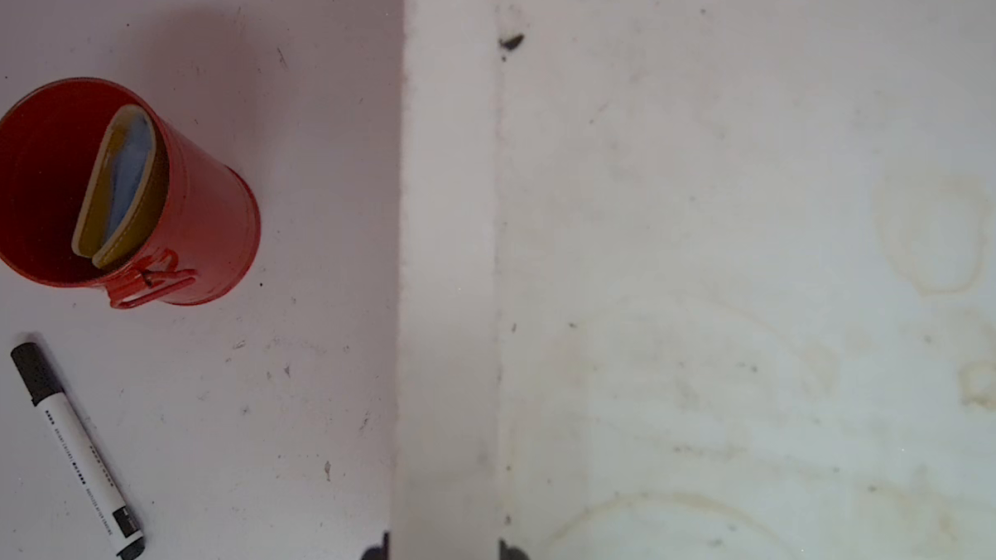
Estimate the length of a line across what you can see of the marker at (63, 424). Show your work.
True size: about 14.8 cm
Edges: (19, 344), (137, 556)
Size in pixels = sqrt((137 - 19)^2 + (556 - 344)^2) = 243 px
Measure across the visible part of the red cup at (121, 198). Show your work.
True size: about 8.8 cm
Edges: (54, 285), (174, 130)
Size in pixels = sqrt((174 - 54)^2 + (285 - 130)^2) = 196 px
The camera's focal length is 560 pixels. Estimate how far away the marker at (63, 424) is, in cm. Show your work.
Distance from the camera = focal length * true size / size in pixels = 560 * 14.8 / 243 = 34.1 cm
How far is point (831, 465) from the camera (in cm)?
11.4
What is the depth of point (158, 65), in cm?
38.7
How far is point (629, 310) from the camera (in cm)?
11.9
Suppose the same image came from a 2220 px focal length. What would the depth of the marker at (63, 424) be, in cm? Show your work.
Distance from the camera = focal length * true size / size in pixels = 2220 * 14.8 / 243 = 135.2 cm
